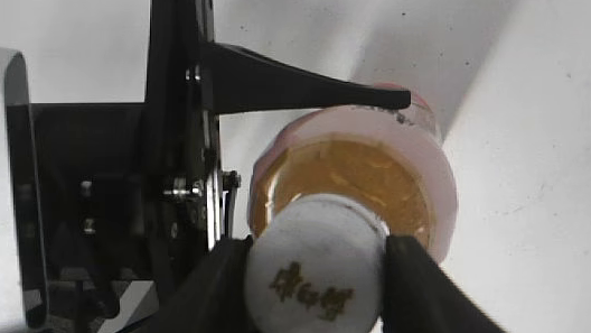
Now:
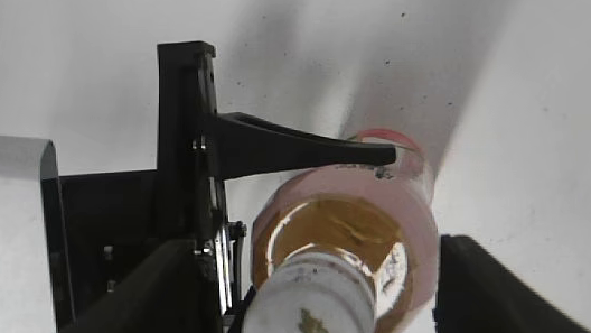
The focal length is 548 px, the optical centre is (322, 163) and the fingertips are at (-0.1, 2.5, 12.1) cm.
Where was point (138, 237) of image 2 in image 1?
[120, 172]
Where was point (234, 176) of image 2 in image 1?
[230, 112]
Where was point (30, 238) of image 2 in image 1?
out of view
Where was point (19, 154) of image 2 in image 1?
out of view
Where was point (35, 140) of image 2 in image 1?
out of view
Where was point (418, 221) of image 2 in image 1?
[438, 173]
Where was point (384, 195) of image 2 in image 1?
[404, 141]
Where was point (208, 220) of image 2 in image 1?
[200, 161]
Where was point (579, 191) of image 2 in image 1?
out of view
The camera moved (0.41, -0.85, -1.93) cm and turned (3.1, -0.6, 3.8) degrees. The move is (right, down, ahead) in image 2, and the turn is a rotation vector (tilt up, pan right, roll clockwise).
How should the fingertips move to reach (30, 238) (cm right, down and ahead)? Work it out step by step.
Match in image 1: out of view, so can't triangulate
Depth ≈ 13.0 cm
Right of the camera = (x - centre x) · depth / focal length = (30 - 322) · 13.0 / 548 = -6.9 cm
Down from the camera = (y - centre y) · depth / focal length = (238 - 163) · 13.0 / 548 = 1.8 cm
From the fingertips = (right, down, depth) - fingertips = (-6.9, 1.8, 13.0) - (-0.1, 2.5, 12.1) = (-6.8, -0.7, 0.9) cm
Is that point where the fingertips would close? no
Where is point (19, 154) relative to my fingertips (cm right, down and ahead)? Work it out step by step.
Match in image 1: out of view, so can't triangulate
Depth ≈ 13.6 cm
Right of the camera = (x - centre x) · depth / focal length = (19 - 322) · 13.6 / 548 = -7.5 cm
Down from the camera = (y - centre y) · depth / focal length = (154 - 163) · 13.6 / 548 = -0.2 cm
From the fingertips = (right, down, depth) - fingertips = (-7.5, -0.2, 13.6) - (-0.1, 2.5, 12.1) = (-7.4, -2.7, 1.5) cm
Is that point where the fingertips would close? no
